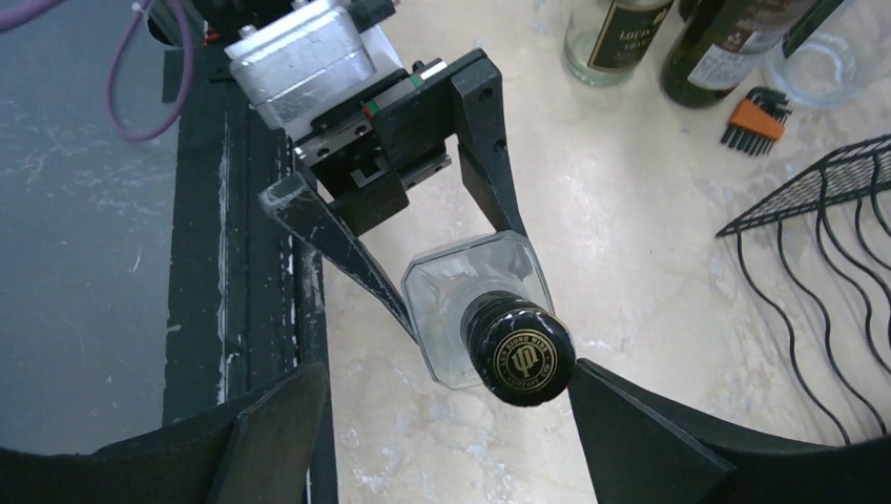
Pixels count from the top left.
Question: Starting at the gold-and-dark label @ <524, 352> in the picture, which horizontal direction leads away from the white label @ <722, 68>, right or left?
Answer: Left.

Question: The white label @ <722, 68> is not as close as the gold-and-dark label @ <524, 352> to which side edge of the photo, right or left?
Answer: Left.

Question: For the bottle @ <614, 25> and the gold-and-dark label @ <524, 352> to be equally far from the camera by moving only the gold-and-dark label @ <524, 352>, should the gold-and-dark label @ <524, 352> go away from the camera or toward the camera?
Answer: Away from the camera.

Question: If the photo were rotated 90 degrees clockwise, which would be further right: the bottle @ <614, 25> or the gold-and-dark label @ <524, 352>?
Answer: The bottle.

